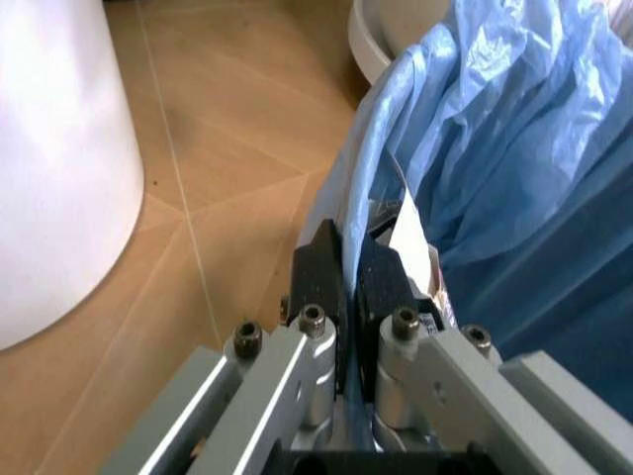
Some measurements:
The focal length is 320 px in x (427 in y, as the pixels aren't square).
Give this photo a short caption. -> Gripper holding a blue plastic bag
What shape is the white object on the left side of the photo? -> Rounded, like a cylinder
Estimate depth: the bin at [495, 199]. Tell me briefly. -> About 20.2 centimeters from the camera.
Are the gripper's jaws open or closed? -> The jaws are closed, pinching the edge of some blue plastic.
Let me know the depth of point [280, 284]. Tell me briefly. -> Its depth is about 45.6 centimeters.
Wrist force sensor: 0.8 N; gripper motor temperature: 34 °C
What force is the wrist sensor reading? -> The wrist force sensor reads 0.8 N.
